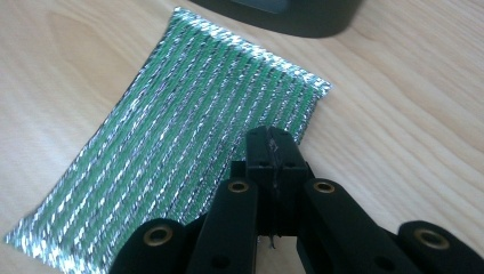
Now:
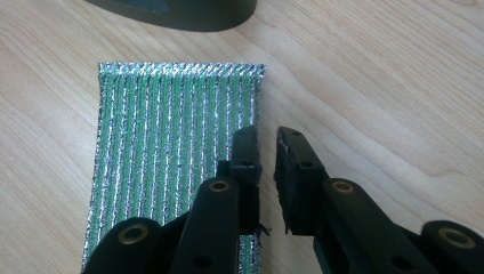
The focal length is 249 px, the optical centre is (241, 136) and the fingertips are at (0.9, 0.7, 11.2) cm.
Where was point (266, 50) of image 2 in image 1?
[366, 60]
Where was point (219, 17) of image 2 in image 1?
[327, 24]
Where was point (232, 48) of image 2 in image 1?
[334, 55]
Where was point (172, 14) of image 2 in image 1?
[286, 15]
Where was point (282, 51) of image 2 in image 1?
[382, 62]
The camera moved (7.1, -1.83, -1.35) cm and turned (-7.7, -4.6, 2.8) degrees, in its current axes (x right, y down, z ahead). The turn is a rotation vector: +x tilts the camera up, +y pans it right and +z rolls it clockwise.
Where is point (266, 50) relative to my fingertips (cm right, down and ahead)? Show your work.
Match in image 1: (366, 60)
Lens distortion: small
With the camera's turn undone = (366, 60) rotated by (7.7, 4.6, -2.8) degrees = (395, 10)
Disparity in x = 395 - 266 = 129 px
Pixels from centre = 395 - 241 = 154 px
Depth = (focal length * move right - pixels from centre * move ahead) / disparity = (249 * 7.1 - 154 * (-1.35)) / 129 = (1767.9 - (-207.9)) / 129 = 1975.8 / 129 = 15.3 cm
Right of the camera = (x - centre x) * depth / focal length = (266 - 241) * 15.3 / 249 = 1.5 cm
Down from the camera = (y - centre y) * depth / focal length = (50 - 136) * 15.3 / 249 = -5.3 cm
Offset = (right, down, depth) - fingertips = (1.5, -5.3, 15.3) - (0.9, 0.7, 11.2) = (0.6, -6.0, 4.1) cm
Between the fingers? no
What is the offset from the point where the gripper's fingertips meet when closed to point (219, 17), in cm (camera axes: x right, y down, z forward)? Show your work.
Match in image 1: (327, 24)
Lens distortion: small
With the camera's turn undone = (327, 24) rotated by (7.7, 4.6, -2.8) degrees = (351, -29)
Disparity in x = 351 - 219 = 132 px
Pixels from centre = 351 - 241 = 110 px
Depth = (focal length * move right - pixels from centre * move ahead) / disparity = (249 * 7.1 - 110 * (-1.35)) / 132 = (1767.9 - (-148.5)) / 132 = 1916.4 / 132 = 14.5 cm
Right of the camera = (x - centre x) * depth / focal length = (219 - 241) * 14.5 / 249 = -1.3 cm
Down from the camera = (y - centre y) * depth / focal length = (17 - 136) * 14.5 / 249 = -6.9 cm
Offset = (right, down, depth) - fingertips = (-1.3, -6.9, 14.5) - (0.9, 0.7, 11.2) = (-2.2, -7.6, 3.3) cm
Between the fingers? no
